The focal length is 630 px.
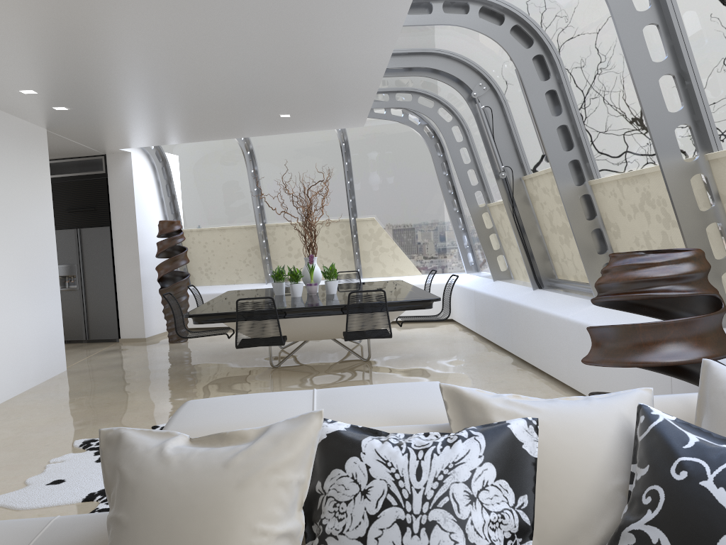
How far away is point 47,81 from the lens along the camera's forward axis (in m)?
5.49

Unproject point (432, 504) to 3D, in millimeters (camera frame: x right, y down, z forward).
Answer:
(149, 497, 1344)

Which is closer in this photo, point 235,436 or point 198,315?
point 235,436

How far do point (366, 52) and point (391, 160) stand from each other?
471 cm

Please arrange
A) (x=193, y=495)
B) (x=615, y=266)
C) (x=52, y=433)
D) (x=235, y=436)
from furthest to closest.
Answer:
(x=52, y=433)
(x=615, y=266)
(x=235, y=436)
(x=193, y=495)

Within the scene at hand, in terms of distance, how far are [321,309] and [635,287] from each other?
3.61 meters

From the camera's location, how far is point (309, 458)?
146 cm

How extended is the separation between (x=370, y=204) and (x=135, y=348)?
419 centimetres

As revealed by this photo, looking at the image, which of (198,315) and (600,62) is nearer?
(600,62)

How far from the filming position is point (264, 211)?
10.4 m

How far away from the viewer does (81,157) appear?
9695mm

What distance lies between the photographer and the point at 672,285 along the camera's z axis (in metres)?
2.74

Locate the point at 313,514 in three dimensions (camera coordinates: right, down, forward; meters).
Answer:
(-0.12, 0.57, 1.49)

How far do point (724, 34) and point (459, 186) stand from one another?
6.34 metres

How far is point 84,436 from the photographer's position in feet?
15.7

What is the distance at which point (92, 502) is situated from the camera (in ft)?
11.4

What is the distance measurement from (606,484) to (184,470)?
38.7 inches

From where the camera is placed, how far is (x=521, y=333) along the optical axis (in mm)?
6400

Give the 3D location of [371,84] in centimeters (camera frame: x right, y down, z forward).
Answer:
(9, -187, 627)

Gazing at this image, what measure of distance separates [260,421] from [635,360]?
1.72m

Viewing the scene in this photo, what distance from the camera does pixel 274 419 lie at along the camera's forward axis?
1896 mm

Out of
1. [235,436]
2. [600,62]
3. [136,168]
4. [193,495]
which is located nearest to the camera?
[193,495]

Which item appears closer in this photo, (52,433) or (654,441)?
(654,441)
